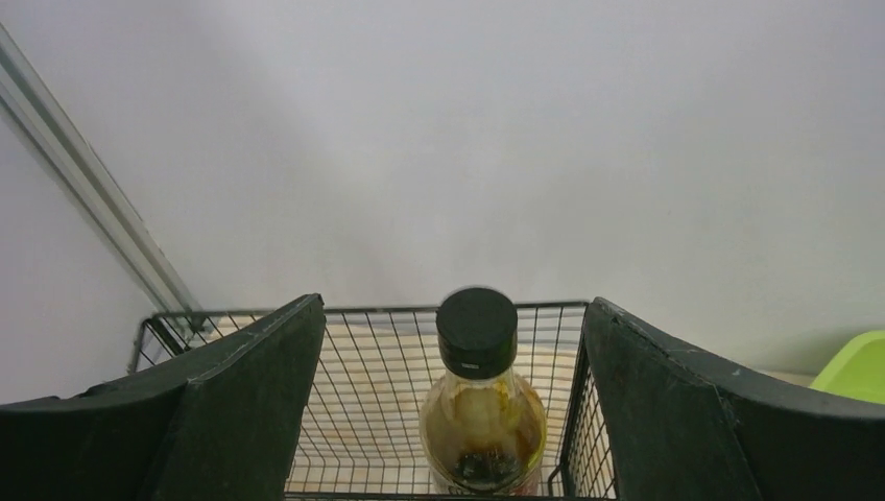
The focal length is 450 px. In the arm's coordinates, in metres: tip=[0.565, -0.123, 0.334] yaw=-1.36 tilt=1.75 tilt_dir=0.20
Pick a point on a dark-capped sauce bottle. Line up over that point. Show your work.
Dark-capped sauce bottle: at (483, 422)
Spot straight below the gripper: (453, 355)
Error right in the image ≈ 0.011 m
Error up in the image ≈ 0.008 m, ignoring height (the point only appears below the landing spot because of the viewpoint)
Image right, in the arm's axes = (cos(yaw), sin(yaw)) = (cos(-1.36), sin(-1.36)) = (0.209, -0.978)
Image up, in the arm's axes = (-sin(yaw), cos(yaw)) = (0.978, 0.209)
Move = error right · image right + error up · image up = 0.011 · (0.209, -0.978) + 0.008 · (0.978, 0.209) = (0.010, -0.009) m
Target = tip + move = (0.565, -0.123) + (0.010, -0.009) = (0.575, -0.132) m
Distance to move = √(0.010² + (-0.009)²) = 0.013 m
Lined up before moving (within 0.02 m)? 0.013 < 0.02, so yes
